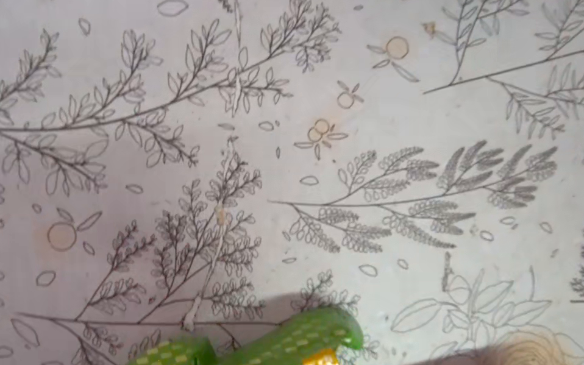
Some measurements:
<question>Can you tell if the point at (573, 103) is more than 0.1 m away from the camera? (yes/no)</question>
<answer>Yes</answer>
<question>From where the camera is, is the point at (364, 243) the more distant one compared to the point at (60, 125)? (yes/no)</question>
<answer>Yes</answer>
<question>the depth at the point at (278, 164)? Give it in meters. Round it.</question>
<answer>Roughly 0.14 m.</answer>
<question>How much distance separates the camera from the point at (556, 264)? Give it in meters. Round it.</question>
<answer>The point at (556, 264) sits about 0.16 m away.</answer>
<question>Estimate how far the point at (556, 264) lies from the point at (535, 173) in the physical scene. Give it in meters. Round it.</question>
<answer>Looks like 0.03 m.</answer>
<question>Can you tell how far the point at (512, 251) is from the camera? Give it in meters. Round it.</question>
<answer>Looks like 0.16 m.</answer>
<question>distance from camera to the point at (535, 173)? Give it in meters. Round it.</question>
<answer>About 0.16 m.</answer>
